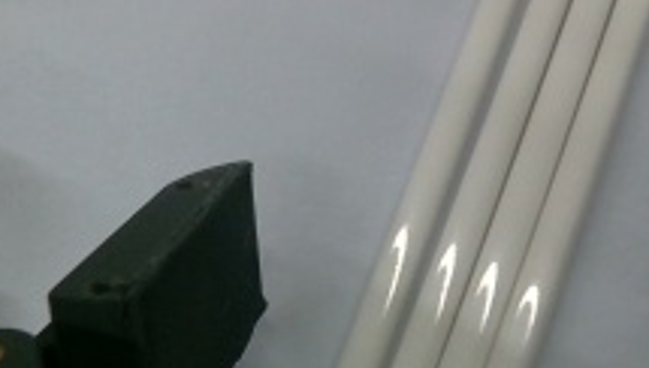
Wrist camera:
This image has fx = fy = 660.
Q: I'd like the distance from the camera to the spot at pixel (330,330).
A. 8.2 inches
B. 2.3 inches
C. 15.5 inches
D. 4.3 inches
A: D
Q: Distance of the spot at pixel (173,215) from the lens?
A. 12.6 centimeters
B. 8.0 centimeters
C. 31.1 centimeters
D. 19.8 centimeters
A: B
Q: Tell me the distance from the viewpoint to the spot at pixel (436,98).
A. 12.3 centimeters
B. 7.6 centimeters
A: A
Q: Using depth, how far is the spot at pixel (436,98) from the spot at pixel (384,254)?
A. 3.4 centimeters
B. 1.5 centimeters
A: A
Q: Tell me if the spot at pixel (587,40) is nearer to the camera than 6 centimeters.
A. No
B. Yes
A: A
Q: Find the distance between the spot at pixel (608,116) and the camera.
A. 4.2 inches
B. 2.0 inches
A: A
